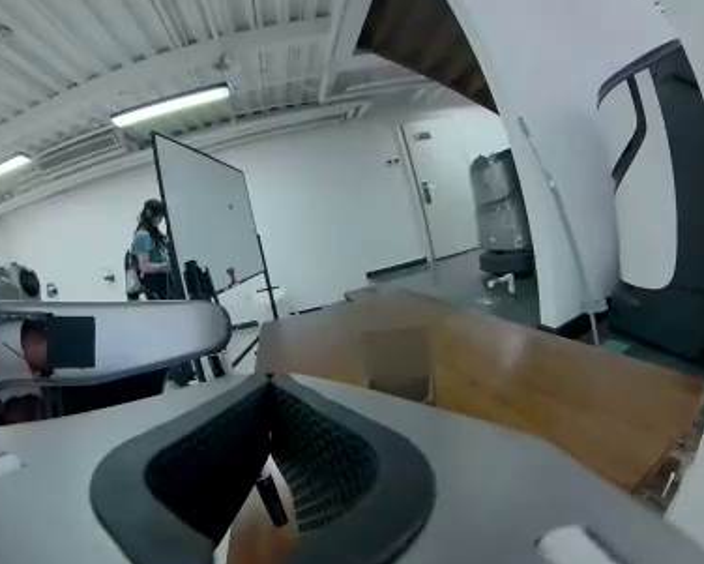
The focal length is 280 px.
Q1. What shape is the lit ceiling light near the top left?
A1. A long, thin rectangle

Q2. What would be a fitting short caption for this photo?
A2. Gripper's view of a tilted room

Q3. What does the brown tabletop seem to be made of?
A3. Wood

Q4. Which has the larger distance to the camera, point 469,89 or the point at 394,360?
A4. Point 469,89.

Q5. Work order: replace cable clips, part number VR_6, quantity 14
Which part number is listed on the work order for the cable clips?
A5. The part number listed is VR_6.

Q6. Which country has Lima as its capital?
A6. Peru

